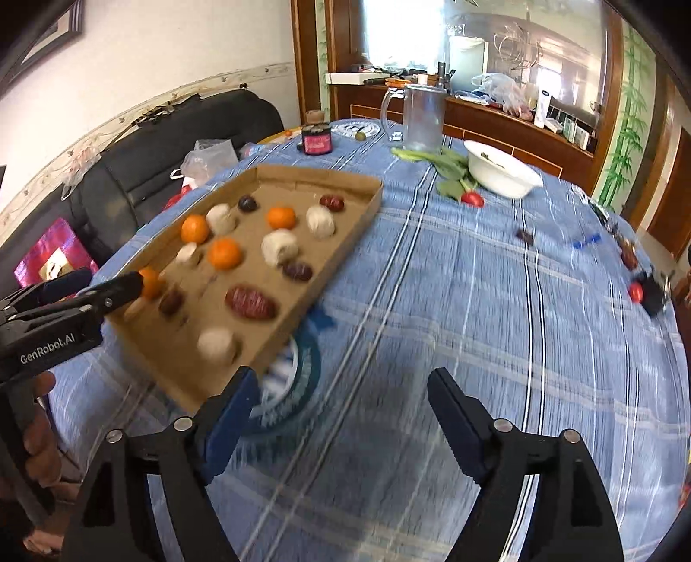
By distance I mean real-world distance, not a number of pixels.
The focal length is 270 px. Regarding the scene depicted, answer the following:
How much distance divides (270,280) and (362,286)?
0.086 metres

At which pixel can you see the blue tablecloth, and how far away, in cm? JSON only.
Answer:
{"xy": [454, 303], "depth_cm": 22.4}

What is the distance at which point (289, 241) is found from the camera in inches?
9.43

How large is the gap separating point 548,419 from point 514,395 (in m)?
0.041

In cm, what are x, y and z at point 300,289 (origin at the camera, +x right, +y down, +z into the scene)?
(-3.7, -0.8, 23.5)

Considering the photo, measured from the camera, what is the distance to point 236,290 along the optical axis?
20.7 centimetres

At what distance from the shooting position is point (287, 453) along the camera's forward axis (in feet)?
0.488

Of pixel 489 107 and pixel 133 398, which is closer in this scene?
pixel 133 398

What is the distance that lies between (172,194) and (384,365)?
3.701 feet

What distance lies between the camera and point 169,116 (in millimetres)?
785

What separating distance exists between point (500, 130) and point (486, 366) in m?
0.932

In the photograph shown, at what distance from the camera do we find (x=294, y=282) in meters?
0.241

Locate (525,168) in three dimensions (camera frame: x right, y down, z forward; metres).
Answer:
(0.336, -0.236, 0.354)

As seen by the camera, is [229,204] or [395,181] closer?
[229,204]

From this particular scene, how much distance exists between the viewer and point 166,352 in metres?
0.194

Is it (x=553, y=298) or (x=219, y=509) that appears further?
(x=553, y=298)

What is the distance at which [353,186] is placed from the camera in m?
0.313

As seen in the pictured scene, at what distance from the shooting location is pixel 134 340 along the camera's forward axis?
202 mm
